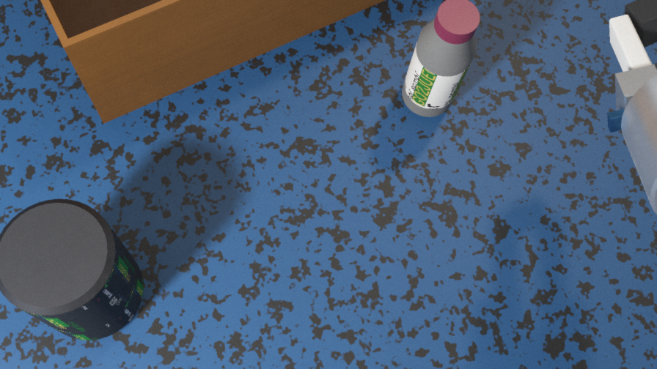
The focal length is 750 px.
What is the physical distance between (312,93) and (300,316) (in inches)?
7.40

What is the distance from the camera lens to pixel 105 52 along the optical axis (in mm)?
525

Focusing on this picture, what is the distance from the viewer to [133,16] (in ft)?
1.665

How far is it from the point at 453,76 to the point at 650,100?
18.1 centimetres

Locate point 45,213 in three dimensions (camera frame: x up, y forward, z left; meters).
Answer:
(-0.018, 0.467, 0.176)

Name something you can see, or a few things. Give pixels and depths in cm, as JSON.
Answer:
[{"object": "bottle", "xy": [441, 58], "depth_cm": 54.5}, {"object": "can", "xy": [69, 269], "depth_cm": 45.6}]

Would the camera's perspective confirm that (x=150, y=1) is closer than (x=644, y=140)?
No

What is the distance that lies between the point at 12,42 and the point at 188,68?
0.158m

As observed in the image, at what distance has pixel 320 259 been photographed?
0.581 m

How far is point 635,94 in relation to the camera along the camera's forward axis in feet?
1.370

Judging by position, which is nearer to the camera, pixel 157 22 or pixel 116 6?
pixel 157 22

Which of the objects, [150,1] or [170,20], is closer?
[170,20]

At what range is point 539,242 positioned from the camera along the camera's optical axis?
23.47 inches

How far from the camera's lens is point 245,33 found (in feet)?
1.954

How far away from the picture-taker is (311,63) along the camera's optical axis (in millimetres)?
639

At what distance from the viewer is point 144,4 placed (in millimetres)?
646

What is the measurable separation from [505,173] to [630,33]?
0.579 feet

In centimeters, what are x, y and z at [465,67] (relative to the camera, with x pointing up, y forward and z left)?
(8.7, 55.8, -10.2)
